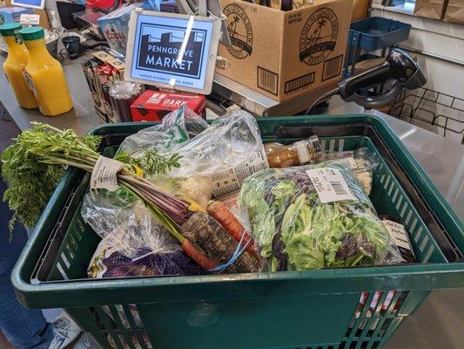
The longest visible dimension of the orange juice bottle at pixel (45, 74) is 0.235 m.
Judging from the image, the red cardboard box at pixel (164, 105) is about 0.161 m long.
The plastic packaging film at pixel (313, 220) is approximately 0.169 m in width.
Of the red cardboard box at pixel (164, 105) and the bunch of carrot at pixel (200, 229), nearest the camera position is the bunch of carrot.
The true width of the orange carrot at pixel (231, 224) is 0.026 m.
